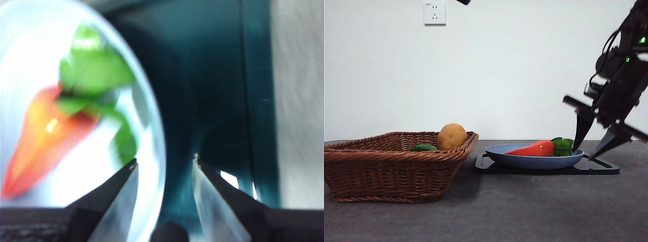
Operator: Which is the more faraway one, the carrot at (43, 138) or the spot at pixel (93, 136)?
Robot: the spot at pixel (93, 136)
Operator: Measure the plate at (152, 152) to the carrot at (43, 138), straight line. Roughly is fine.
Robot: 3 inches
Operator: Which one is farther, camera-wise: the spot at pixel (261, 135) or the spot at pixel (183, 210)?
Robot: the spot at pixel (183, 210)
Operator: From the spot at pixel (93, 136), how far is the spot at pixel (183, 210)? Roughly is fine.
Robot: 3 inches
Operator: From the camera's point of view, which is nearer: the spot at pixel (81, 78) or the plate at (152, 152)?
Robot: the spot at pixel (81, 78)
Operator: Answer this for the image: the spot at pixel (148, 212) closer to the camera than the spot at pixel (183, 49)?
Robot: no
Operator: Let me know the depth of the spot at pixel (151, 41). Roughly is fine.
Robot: 6 inches
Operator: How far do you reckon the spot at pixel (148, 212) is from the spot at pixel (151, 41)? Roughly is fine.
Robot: 4 inches
